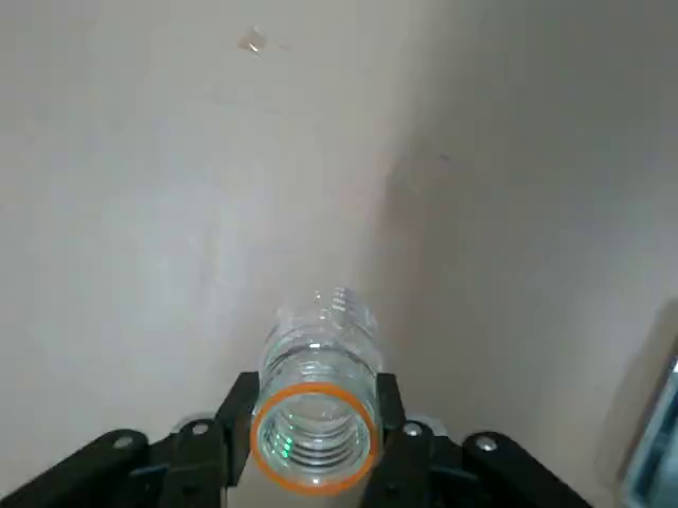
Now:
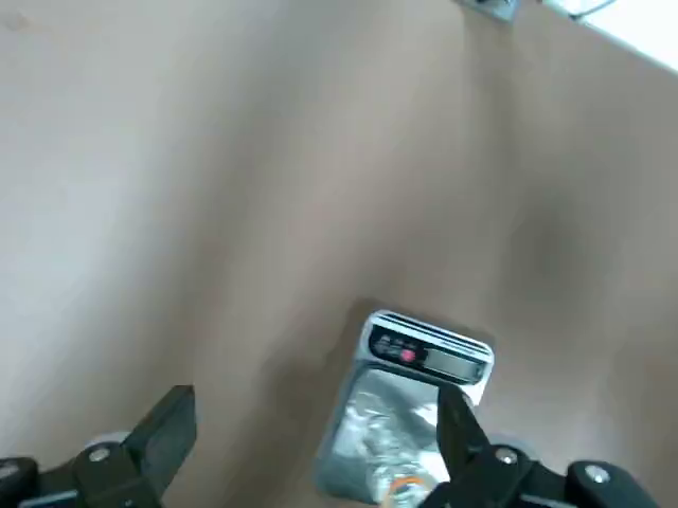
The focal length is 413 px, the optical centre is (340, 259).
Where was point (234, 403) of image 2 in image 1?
[519, 423]
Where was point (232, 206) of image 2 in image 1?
[509, 212]
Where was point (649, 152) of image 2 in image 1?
out of view
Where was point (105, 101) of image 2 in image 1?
[355, 110]
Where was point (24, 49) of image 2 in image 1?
[264, 68]
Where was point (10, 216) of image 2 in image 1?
[273, 257]
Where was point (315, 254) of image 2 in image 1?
[610, 254]
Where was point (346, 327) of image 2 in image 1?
[648, 333]
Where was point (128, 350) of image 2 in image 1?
[406, 379]
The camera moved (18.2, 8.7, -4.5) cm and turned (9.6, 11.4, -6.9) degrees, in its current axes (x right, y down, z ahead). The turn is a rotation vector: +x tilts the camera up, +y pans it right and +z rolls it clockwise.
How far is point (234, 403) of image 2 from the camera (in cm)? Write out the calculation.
Same point in image 1: (519, 423)
Lens distortion: small
With the camera's turn undone = (519, 423) rotated by (-9.6, -11.4, 6.9) degrees = (414, 513)
Disparity in x = 414 - 234 = 180 px
Pixels from centre = 414 - 340 = 74 px
Depth = (focal length * move right - pixels from centre * move ahead) / disparity = (413 * 18.2 - 74 * (-4.5)) / 180 = (7516.6 - (-333)) / 180 = 7849.6 / 180 = 43.6 cm
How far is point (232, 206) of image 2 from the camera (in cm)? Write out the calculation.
Same point in image 1: (509, 212)
Lens distortion: small
With the camera's turn undone = (509, 212) rotated by (-9.6, -11.4, 6.9) degrees = (419, 297)
Disparity in x = 419 - 232 = 187 px
Pixels from centre = 419 - 340 = 79 px
Depth = (focal length * move right - pixels from centre * move ahead) / disparity = (413 * 18.2 - 79 * (-4.5)) / 187 = (7516.6 - (-355.5)) / 187 = 7872.1 / 187 = 42.1 cm
